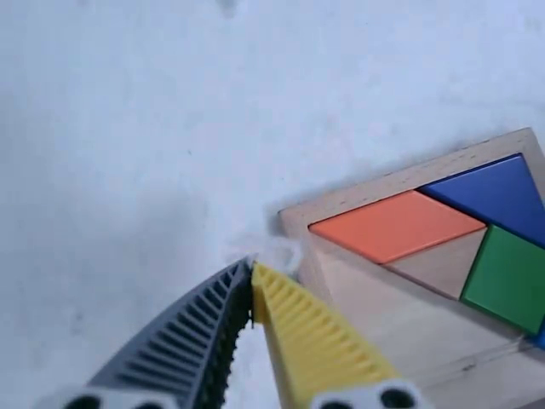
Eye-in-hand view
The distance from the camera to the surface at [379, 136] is 18 centimetres.
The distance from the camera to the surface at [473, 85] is 18 centimetres.
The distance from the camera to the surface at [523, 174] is 17 centimetres.
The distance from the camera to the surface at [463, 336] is 16 centimetres.
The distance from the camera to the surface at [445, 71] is 18 centimetres.
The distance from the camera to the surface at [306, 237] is 16 centimetres.
